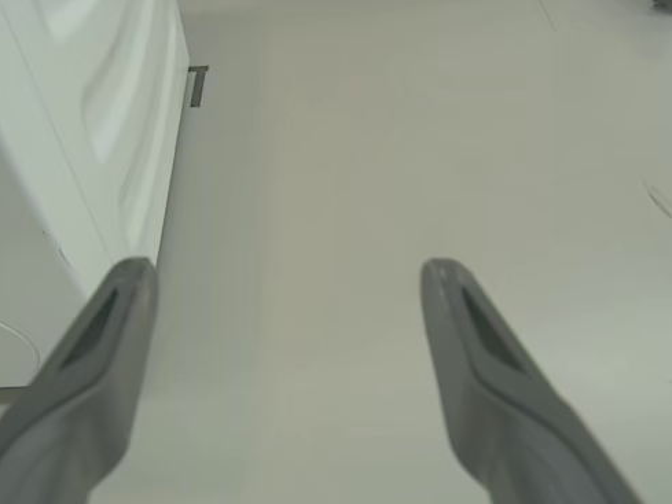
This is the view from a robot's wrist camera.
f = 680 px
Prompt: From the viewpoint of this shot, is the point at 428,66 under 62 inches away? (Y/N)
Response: Y

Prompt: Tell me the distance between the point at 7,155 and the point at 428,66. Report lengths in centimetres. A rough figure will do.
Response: That's roughly 57 centimetres.

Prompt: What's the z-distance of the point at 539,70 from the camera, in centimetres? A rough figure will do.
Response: Close to 78 centimetres.

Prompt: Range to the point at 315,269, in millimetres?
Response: Roughly 598 millimetres from the viewpoint.

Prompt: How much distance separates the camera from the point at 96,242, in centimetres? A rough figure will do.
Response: About 43 centimetres from the camera.

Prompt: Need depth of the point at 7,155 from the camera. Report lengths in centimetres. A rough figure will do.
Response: 32 centimetres.

